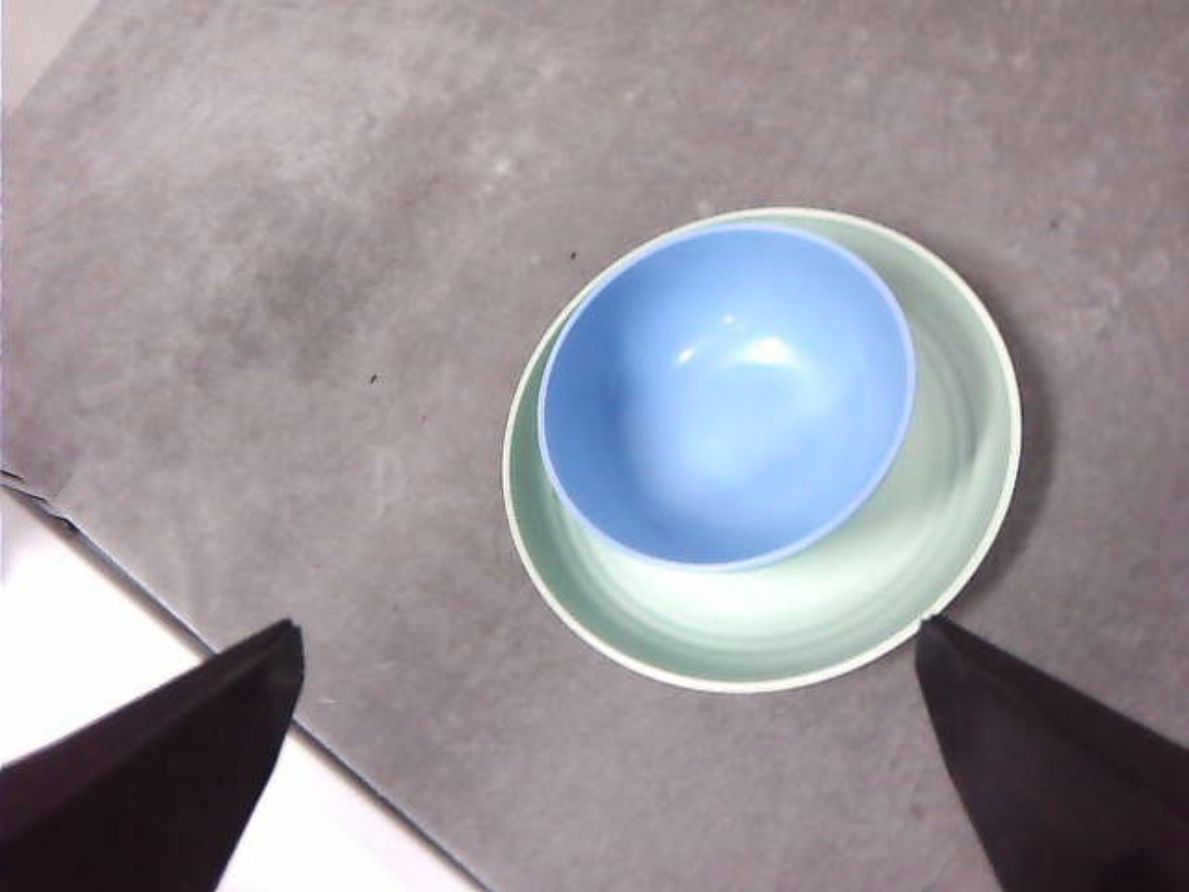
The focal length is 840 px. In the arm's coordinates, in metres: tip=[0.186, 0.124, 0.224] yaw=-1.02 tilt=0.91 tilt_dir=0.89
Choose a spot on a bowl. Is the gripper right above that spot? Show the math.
Bowl: pixel (727, 394)
Going straight down, the gripper lands at: (837, 776)
Error right in the image ≈ -0.026 m
Error up in the image ≈ 0.149 m
Image right, in the arm's axes = (cos(yaw), sin(yaw)) = (cos(-1.02), sin(-1.02)) = (0.523, -0.852)
Image up, in the arm's axes = (-sin(yaw), cos(yaw)) = (0.852, 0.523)
Move = error right × image right + error up × image up = -0.026 × (0.523, -0.852) + 0.149 × (0.852, 0.523) = (0.113, 0.100) m
Goal = tip + move = (0.186, 0.124) + (0.113, 0.100) = (0.299, 0.224) m
Length of the move = √(0.113² + 0.100²) = 0.151 m
Lined up (within 0.02 m)? 0.151 ≥ 0.02, so no
